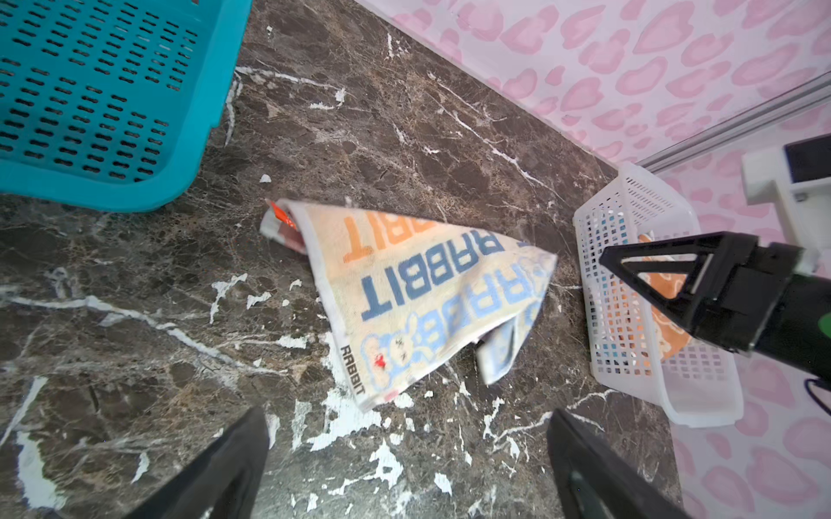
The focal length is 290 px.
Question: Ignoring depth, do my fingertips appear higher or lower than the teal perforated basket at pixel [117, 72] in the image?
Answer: lower

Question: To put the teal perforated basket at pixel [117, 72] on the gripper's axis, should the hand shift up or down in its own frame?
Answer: up

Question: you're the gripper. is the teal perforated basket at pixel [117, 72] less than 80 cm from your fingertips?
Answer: yep

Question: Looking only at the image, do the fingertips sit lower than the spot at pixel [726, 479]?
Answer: nope

